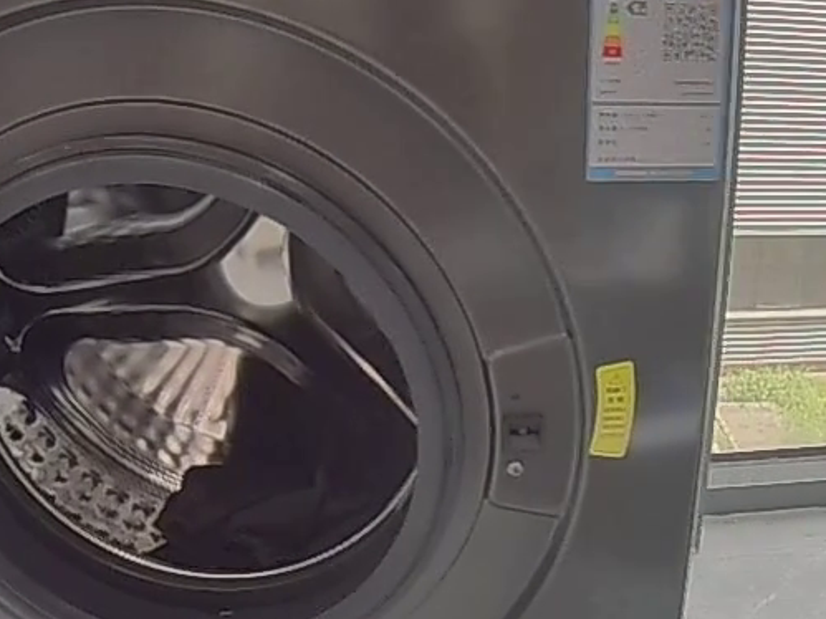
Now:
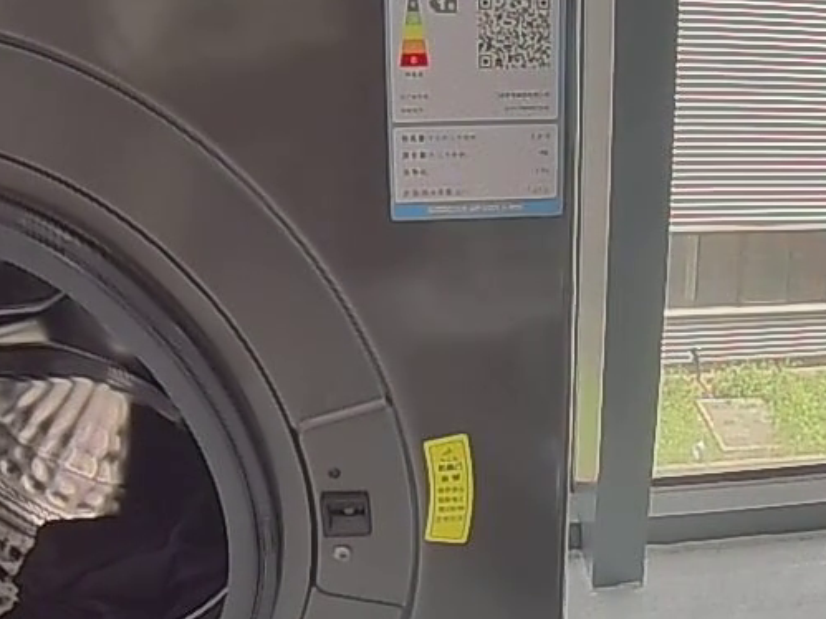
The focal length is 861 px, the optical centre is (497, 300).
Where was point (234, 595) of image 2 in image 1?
[414, 508]
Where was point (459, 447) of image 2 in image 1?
[625, 374]
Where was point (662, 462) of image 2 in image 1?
[715, 438]
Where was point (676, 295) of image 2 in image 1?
[732, 280]
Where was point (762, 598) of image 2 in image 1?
[810, 563]
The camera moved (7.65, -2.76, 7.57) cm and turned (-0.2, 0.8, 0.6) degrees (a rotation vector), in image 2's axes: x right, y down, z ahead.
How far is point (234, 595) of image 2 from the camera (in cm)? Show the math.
In image 1: (414, 508)
Lens distortion: too large to triangulate
Depth ≈ 39.0 cm
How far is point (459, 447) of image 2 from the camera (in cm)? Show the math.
In image 1: (625, 374)
Lens distortion: small
With the camera's turn undone = (625, 374) rotated by (0.2, -0.8, -0.6) degrees = (613, 370)
Shift in x = 613 - 459 = 154 px
Pixels from centre = 613 - 497 = 116 px
Depth = (focal length · move right - pixels from centre · move ahead) / shift = (861 · 7.65 - 116 · 7.57) / 154 = (6586.65 - 878.12) / 154 = 5708.53 / 154 = 37.1 cm
